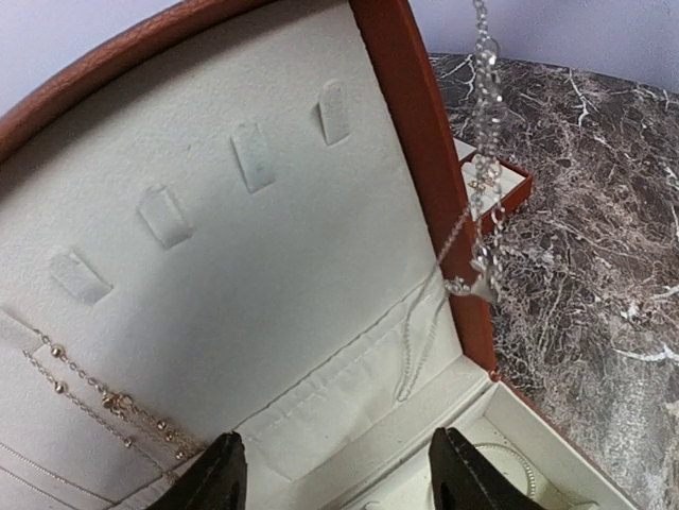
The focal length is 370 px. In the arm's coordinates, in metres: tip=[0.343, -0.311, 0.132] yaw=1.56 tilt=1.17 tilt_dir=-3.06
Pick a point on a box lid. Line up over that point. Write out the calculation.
Box lid: pixel (239, 213)
Spot straight below the gripper: (372, 477)
Error right in the image ≈ -0.014 m
Error up in the image ≈ 0.048 m
Image right, in the arm's axes = (cos(yaw), sin(yaw)) = (cos(1.56), sin(1.56)) = (0.011, 1.000)
Image up, in the arm's axes = (-sin(yaw), cos(yaw)) = (-1.000, 0.011)
Move = error right × image right + error up × image up = -0.014 × (0.011, 1.000) + 0.048 × (-1.000, 0.011) = (-0.048, -0.013) m
Goal = tip + move = (0.343, -0.311) + (-0.048, -0.013) = (0.295, -0.324) m
Distance to move = √((-0.048)² + (-0.013)²) = 0.050 m
Lined up before moving (within 0.02 m)? 0.050 ≥ 0.02, so no
